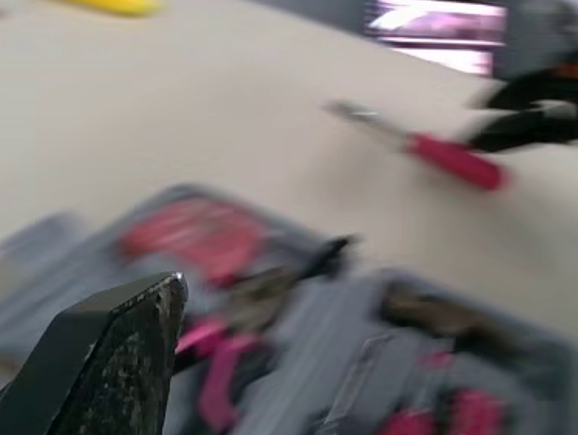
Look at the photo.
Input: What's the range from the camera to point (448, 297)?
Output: 30.3 centimetres.
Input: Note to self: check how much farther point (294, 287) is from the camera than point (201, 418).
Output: 6.9 centimetres.
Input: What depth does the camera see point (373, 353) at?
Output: 26.3 centimetres.
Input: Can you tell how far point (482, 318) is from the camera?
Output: 29.5 centimetres.
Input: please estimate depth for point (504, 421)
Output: 24.0 centimetres.
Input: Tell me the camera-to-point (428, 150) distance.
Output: 47.1 centimetres.
